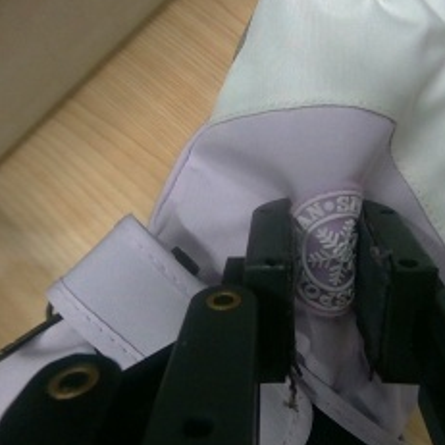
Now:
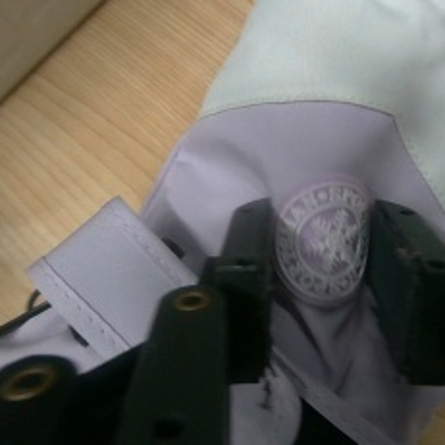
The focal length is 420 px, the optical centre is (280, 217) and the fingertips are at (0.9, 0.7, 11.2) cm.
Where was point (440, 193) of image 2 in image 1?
[421, 196]
